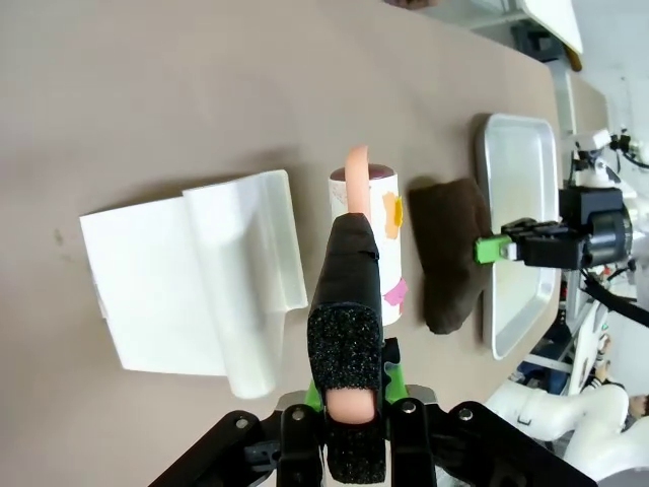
Question: distance camera the surface at 474,142
Use a full sentence.
Answer: Along the camera's viewing axis, the surface at 474,142 is 44.4 centimeters out.

Question: I need to know: is the surface at 237,282 over 7.1 centimeters from the camera? Reply YES or NO.
Answer: YES

Question: distance camera the surface at 314,403
Tell me briefly.
Answer: The camera depth at the surface at 314,403 is 10.8 centimeters.

